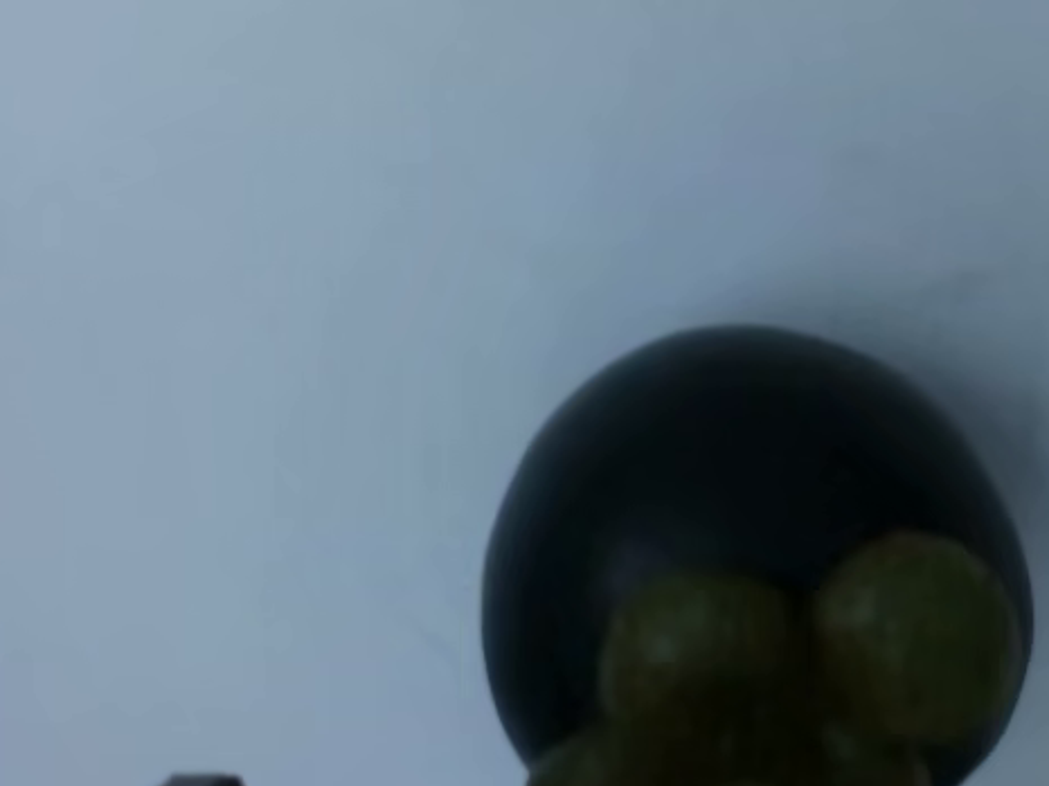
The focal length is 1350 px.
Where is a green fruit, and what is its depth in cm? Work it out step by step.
Pixel: (917, 638)
Edge pixels: (871, 544), (967, 735)
Size in the image = √((967 - 871)² + (735 - 544)²) = 214 px
Physical size ≈ 2.0 cm
Depth = focal length · physical size / size in the image = 1350 · 2.0 / 214 = 12.6 cm
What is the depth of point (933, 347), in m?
0.177
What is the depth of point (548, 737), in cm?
14.5
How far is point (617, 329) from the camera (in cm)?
18.3
